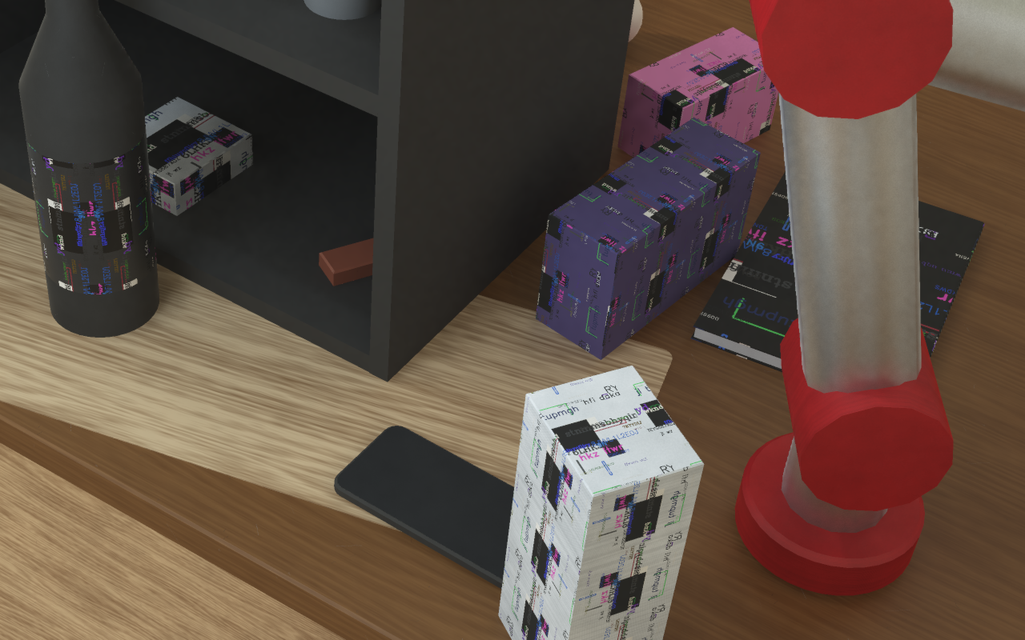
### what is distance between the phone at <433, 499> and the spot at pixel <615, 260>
20.4cm

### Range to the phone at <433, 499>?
103.2cm

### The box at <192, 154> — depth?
121.8cm

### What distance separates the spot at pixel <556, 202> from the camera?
125.6cm

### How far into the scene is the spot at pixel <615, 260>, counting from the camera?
109.3cm

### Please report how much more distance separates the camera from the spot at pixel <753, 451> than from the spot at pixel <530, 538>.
20.3cm

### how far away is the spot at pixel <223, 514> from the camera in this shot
102.0cm

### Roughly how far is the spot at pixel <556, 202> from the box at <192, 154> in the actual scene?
27.9cm

